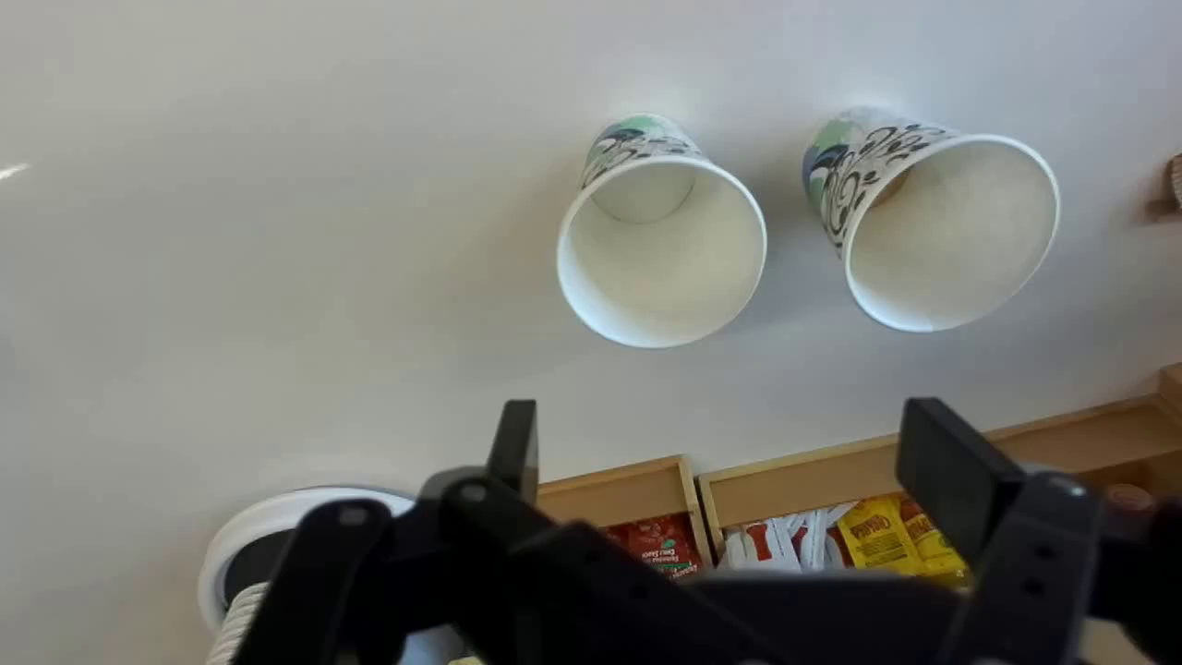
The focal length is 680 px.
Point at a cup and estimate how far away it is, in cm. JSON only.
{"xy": [934, 197], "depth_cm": 34.8}
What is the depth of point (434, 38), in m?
0.34
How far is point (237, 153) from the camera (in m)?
0.36
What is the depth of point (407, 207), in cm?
38.4
